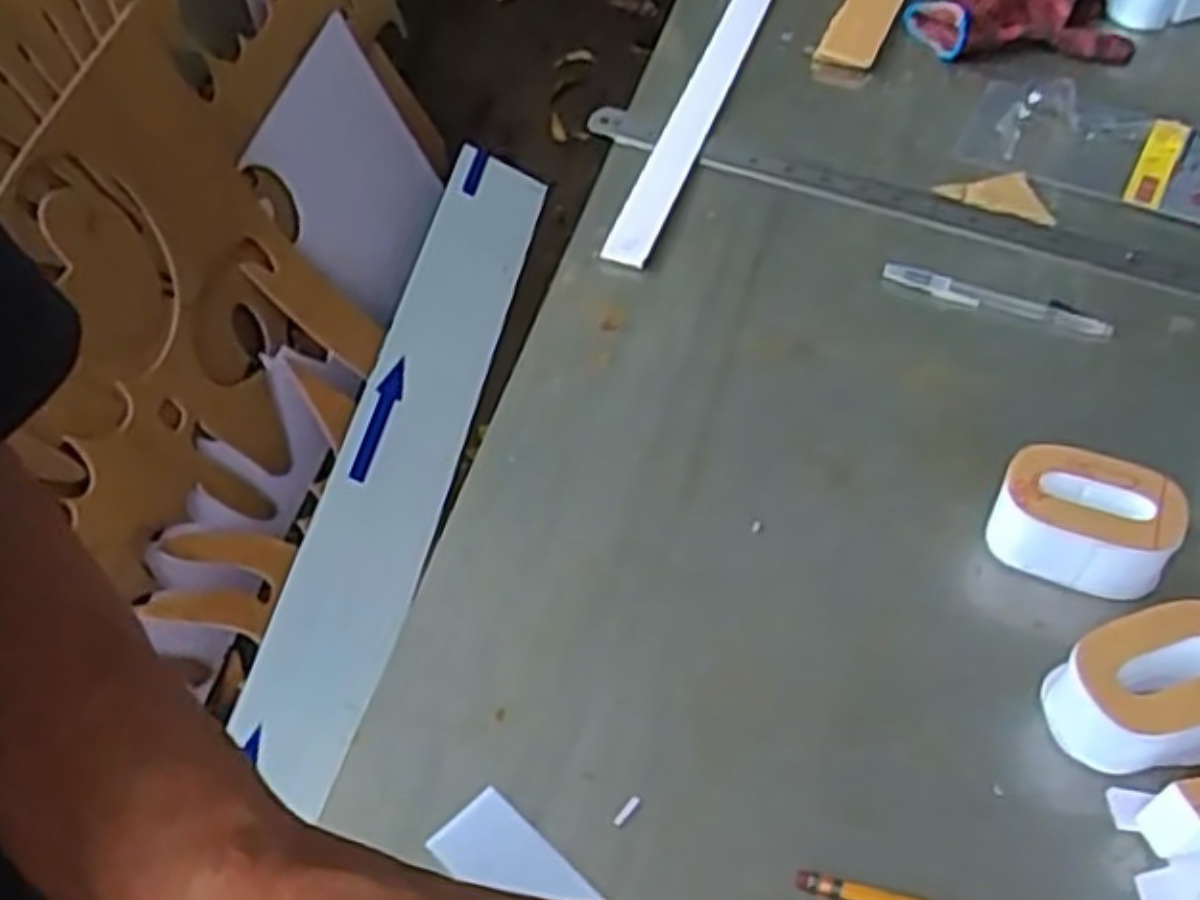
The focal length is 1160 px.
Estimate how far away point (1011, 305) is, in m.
0.703
